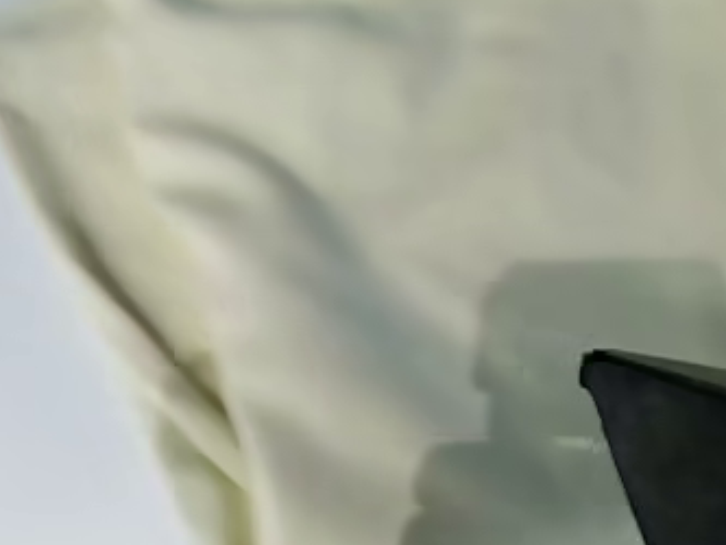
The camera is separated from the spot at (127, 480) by 6 inches.
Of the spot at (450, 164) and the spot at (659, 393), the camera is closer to the spot at (659, 393).
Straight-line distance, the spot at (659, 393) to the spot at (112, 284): 6 inches.
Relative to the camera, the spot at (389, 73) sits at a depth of 8 inches.
